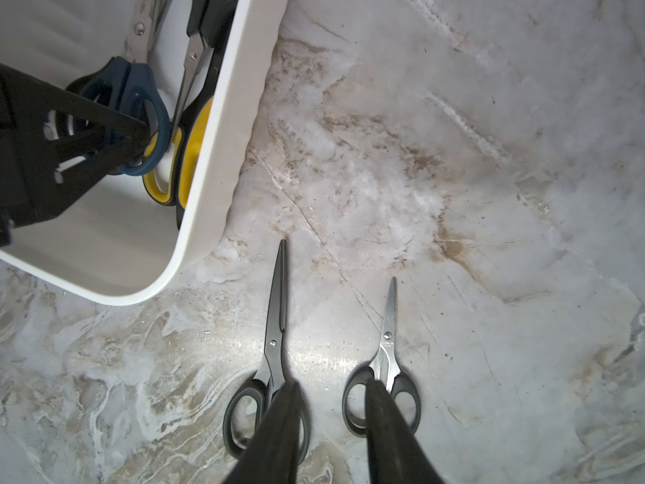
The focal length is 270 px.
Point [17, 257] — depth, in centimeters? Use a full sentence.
Point [17, 257] sits 15.0 cm from the camera.
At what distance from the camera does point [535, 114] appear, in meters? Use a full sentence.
From where the picture was taken, point [535, 114] is about 0.169 m away.
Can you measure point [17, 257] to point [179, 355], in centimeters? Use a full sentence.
From point [17, 257] to point [179, 355] it is 12.6 cm.
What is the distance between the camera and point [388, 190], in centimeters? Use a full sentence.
The camera sees point [388, 190] at a depth of 19.1 cm.
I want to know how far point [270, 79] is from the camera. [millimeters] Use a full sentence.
The range from the camera to point [270, 79] is 195 mm.
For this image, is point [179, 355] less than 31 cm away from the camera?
yes
